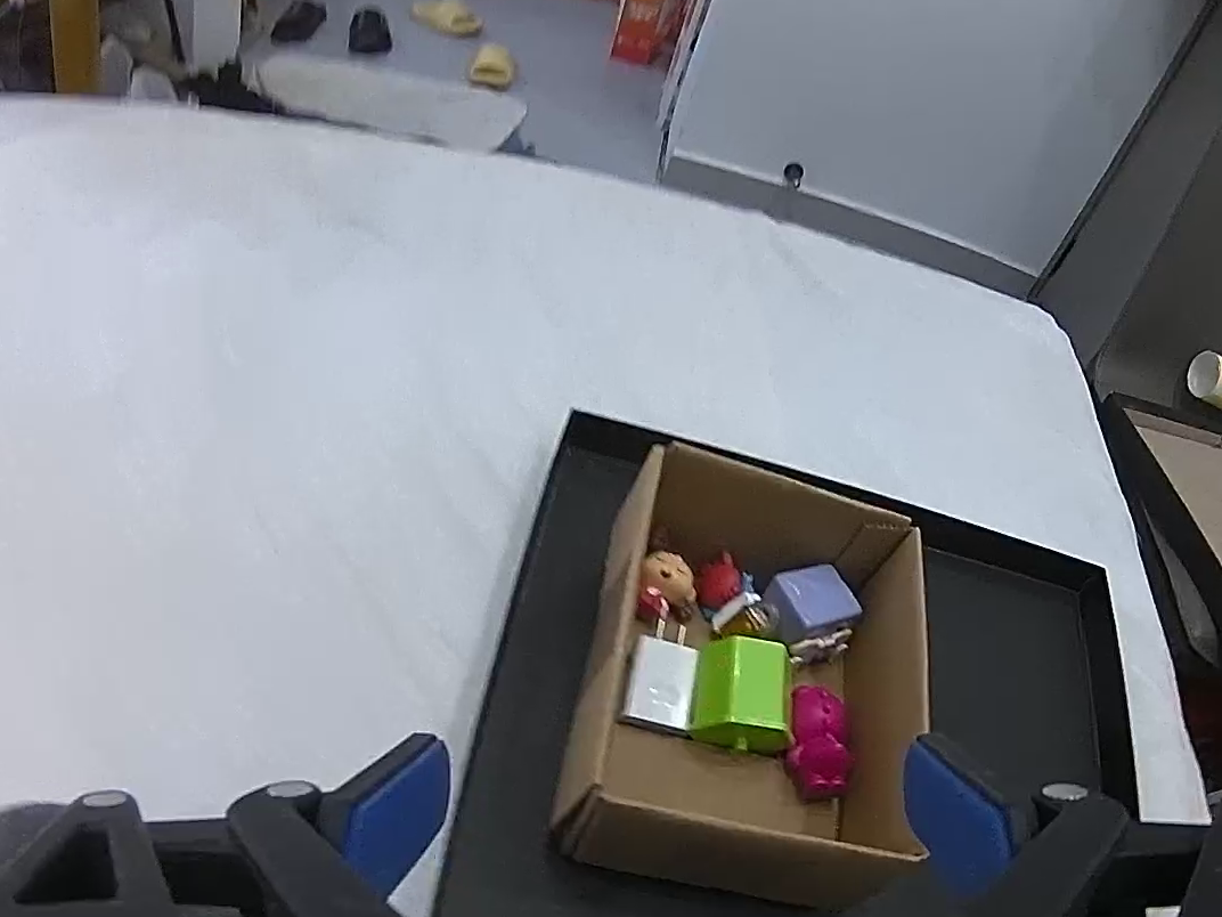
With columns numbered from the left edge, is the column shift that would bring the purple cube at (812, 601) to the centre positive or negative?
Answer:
negative
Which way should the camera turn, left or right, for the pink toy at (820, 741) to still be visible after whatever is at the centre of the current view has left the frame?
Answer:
right
